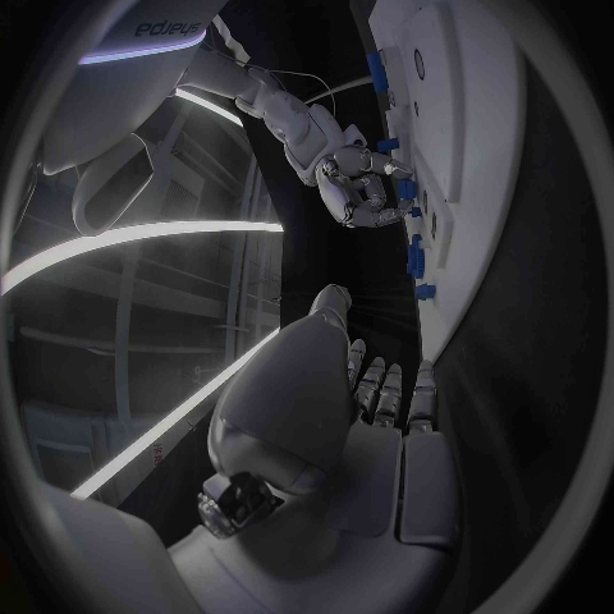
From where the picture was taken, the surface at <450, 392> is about 12.0 centimetres away.
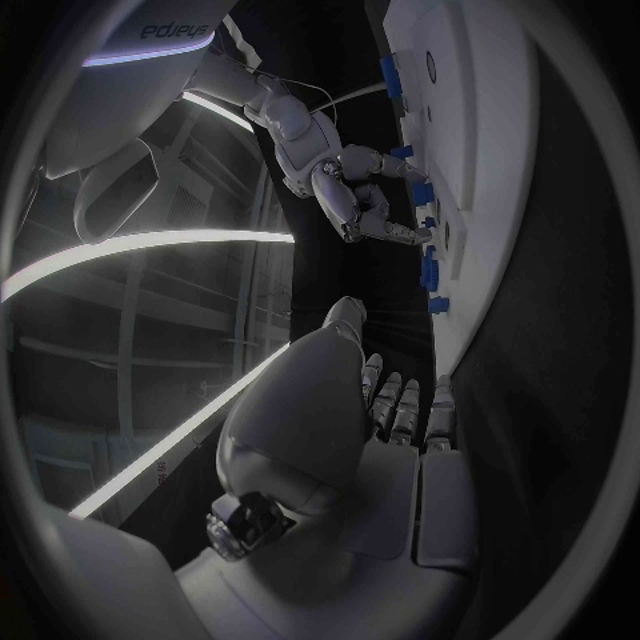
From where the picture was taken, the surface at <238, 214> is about 273.7 centimetres away.
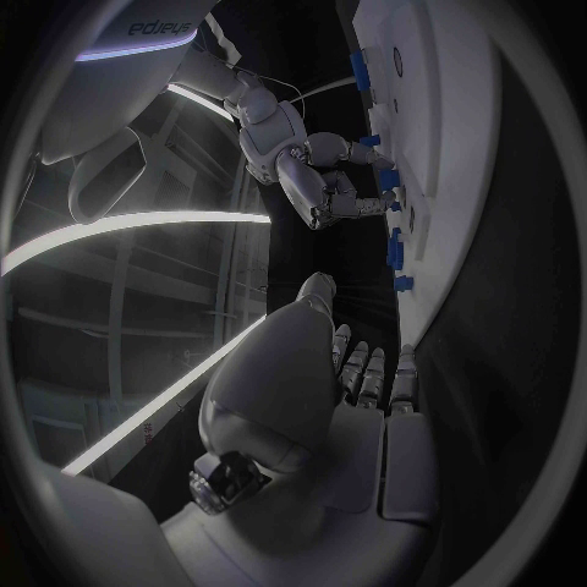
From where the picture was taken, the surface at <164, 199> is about 183.5 centimetres away.
